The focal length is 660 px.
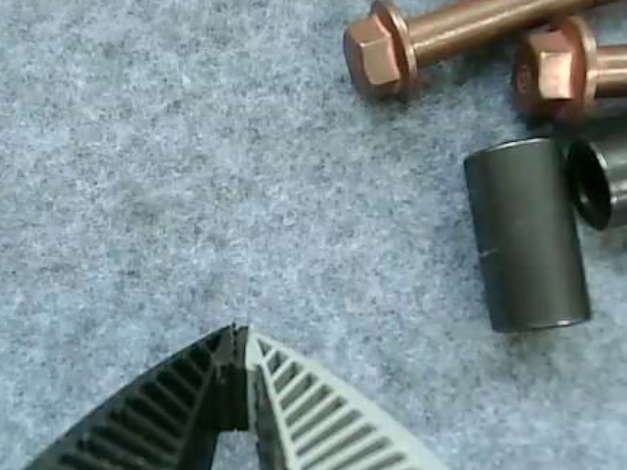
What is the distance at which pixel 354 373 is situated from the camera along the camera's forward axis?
12.3 cm

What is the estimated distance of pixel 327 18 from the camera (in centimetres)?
12.7

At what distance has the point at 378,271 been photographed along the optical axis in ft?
0.411

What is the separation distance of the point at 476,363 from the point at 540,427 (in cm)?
1.6

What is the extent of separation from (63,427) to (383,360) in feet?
0.201

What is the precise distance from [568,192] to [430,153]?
0.085 feet

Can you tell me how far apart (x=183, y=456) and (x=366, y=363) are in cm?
4.3

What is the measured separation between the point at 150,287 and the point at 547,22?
8.6 cm

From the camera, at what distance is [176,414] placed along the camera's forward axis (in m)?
0.099

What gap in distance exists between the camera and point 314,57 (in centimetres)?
12.7

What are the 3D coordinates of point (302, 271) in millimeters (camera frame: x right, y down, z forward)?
(-2, 7, 125)

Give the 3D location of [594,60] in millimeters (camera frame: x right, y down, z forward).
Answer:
(45, -28, 111)

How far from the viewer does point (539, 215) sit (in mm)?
109

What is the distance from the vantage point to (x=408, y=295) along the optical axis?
4.92 inches

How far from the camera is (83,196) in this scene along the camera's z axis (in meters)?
0.123

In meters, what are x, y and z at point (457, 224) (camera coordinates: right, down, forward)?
(0.027, -0.002, 0.125)

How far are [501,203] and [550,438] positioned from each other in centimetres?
4.6

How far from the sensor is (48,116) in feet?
0.407
